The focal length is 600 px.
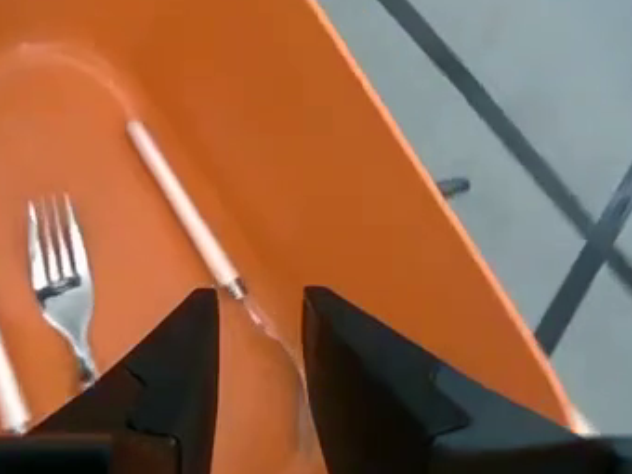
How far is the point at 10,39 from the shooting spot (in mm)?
238

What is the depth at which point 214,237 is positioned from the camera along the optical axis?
10.95 inches

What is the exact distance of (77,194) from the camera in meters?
0.253

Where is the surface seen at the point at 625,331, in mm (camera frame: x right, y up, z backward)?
(800, -246, -1772)

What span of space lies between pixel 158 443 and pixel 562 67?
1985 millimetres

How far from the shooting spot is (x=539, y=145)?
1.737 m

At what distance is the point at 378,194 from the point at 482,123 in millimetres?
1514

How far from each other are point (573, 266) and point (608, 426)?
1.317ft

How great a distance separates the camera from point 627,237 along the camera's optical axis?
184.4 centimetres

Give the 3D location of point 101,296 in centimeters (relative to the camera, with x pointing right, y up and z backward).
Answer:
(-9.3, -2.6, -25.2)

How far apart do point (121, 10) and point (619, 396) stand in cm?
177.1

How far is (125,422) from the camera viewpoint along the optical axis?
0.059 metres

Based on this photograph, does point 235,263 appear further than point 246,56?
Yes

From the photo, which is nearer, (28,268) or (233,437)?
(28,268)

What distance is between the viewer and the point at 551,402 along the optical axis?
8.07 inches

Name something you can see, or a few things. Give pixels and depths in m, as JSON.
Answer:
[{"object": "orange bin", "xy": [342, 222], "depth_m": 0.231}]

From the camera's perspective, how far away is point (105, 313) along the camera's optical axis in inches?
9.90

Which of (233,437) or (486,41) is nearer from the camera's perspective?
(233,437)
